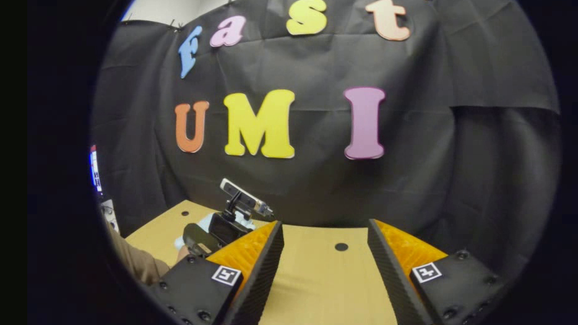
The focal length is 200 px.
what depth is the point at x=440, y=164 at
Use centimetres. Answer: 68.0 cm
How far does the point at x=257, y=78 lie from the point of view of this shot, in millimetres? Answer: 800 mm
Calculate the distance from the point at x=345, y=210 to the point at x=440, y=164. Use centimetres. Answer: 47.2 cm
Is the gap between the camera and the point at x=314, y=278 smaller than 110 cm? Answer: yes
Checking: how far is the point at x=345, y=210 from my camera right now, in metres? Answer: 0.816 m
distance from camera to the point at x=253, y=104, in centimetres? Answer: 82.8 cm
